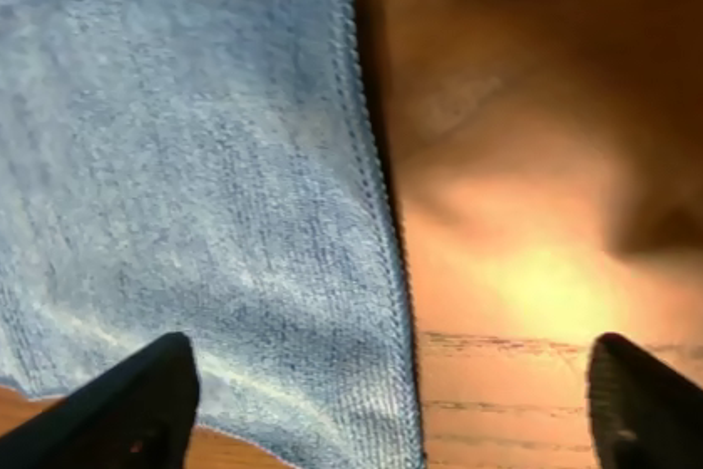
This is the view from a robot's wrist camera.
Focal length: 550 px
What's the forward offset of the cloth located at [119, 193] from the fingertips along the tool axis? -> Around 7.0 cm.
Gripper pointing at the cloth with under 3.7 cm of offset from its axis? (Y/N) -> N.
